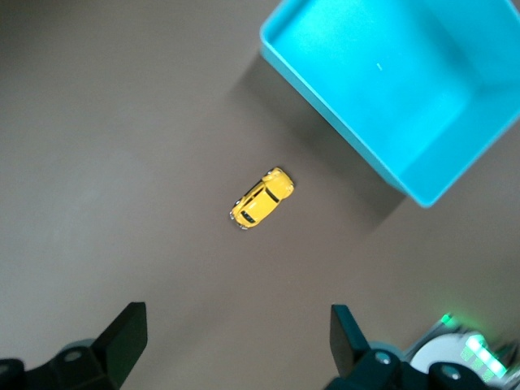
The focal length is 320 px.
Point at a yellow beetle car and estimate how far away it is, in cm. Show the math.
Location: (275, 187)
Edge pixels: (237, 224), (287, 175)
Apparent size = √((287 - 237)² + (224 - 175)²) = 70 px
True size ≈ 10.8 cm
Distance = focal length · true size / apparent size = 320 · 10.8 / 70 = 49.4 cm
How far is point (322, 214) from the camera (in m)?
0.525
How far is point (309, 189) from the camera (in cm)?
51.1
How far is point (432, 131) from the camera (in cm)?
50.9
